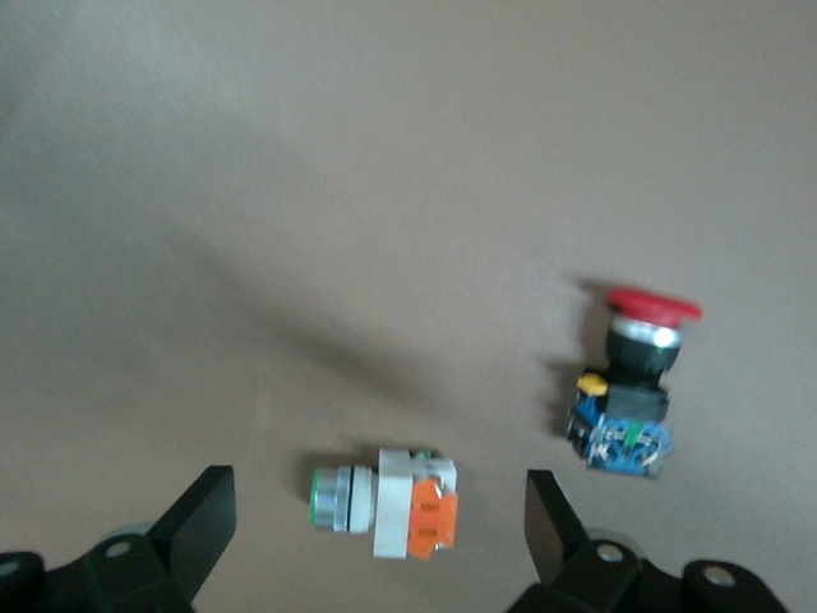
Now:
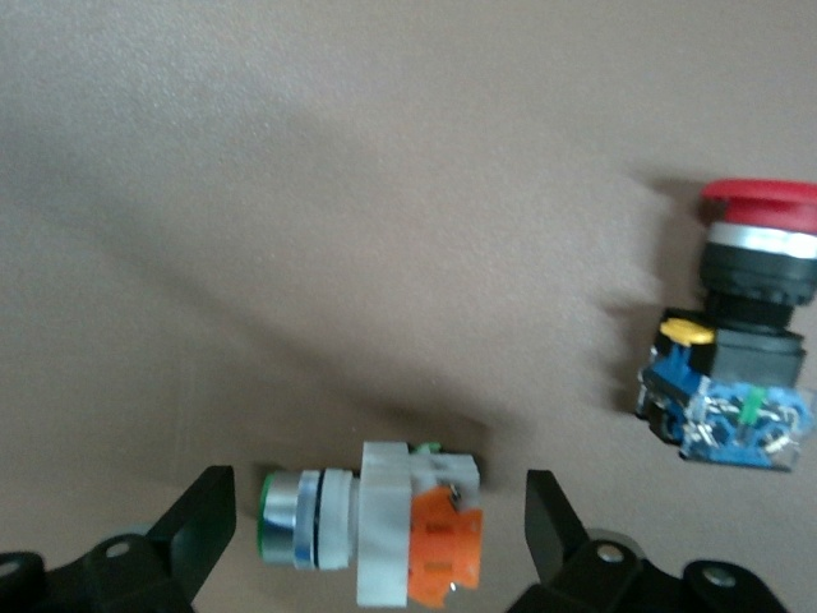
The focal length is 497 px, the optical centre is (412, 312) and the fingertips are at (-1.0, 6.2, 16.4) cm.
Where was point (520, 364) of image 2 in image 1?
[487, 398]
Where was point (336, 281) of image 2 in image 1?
[367, 335]
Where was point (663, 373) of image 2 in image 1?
[581, 411]
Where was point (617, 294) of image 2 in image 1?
[554, 356]
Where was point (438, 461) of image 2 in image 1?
[430, 464]
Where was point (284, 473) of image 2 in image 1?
[326, 468]
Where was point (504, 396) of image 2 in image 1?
[476, 418]
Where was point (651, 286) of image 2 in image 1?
[577, 352]
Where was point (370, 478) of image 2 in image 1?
[385, 473]
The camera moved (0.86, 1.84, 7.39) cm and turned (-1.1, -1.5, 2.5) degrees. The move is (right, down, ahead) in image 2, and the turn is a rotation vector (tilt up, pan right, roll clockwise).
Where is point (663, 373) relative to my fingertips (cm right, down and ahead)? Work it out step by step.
Match in image 1: (581, 411)
Lens distortion: small
Without the rotation = (581, 411) rotated by (1.1, 1.5, -2.5) degrees = (599, 394)
Disparity in x = 599 − 663 = -64 px
Pixels from centre = 599 − 412 = 187 px
Depth = (focal length × move right − pixels from centre × move ahead) ÷ disparity = (497 × 0.86 − 187 × 7.39) ÷ (-64) = (427.42 − 1381.93) ÷ (-64) = -954.51 ÷ (-64) = 14.9 cm
Right of the camera = (x − centre x) × depth ÷ focal length = (663 − 412) × 14.9 ÷ 497 = 7.5 cm
Down from the camera = (y − centre y) × depth ÷ focal length = (373 − 312) × 14.9 ÷ 497 = 1.8 cm
Offset = (right, down, depth) − fingertips = (7.5, 1.8, 14.9) − (-1.0, 6.2, 16.4) = (8.5, -4.4, -1.5) cm
If I closed now, would that point be between the fingertips? no
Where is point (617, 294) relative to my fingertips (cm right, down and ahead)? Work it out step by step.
Match in image 1: (554, 356)
Lens distortion: small
Without the rotation = (554, 356) rotated by (1.1, 1.5, -2.5) degrees = (570, 340)
Disparity in x = 570 − 617 = -47 px
Pixels from centre = 570 − 412 = 158 px
Depth = (focal length × move right − pixels from centre × move ahead) ÷ disparity = (497 × 0.86 − 158 × 7.39) ÷ (-47) = (427.42 − 1167.62) ÷ (-47) = -740.2 ÷ (-47) = 15.7 cm
Right of the camera = (x − centre x) × depth ÷ focal length = (617 − 412) × 15.7 ÷ 497 = 6.5 cm
Down from the camera = (y − centre y) × depth ÷ focal length = (294 − 312) × 15.7 ÷ 497 = -0.6 cm
Offset = (right, down, depth) − fingertips = (6.5, -0.6, 15.7) − (-1.0, 6.2, 16.4) = (7.5, -6.8, -0.7) cm
If I closed now, would that point be between the fingertips? no
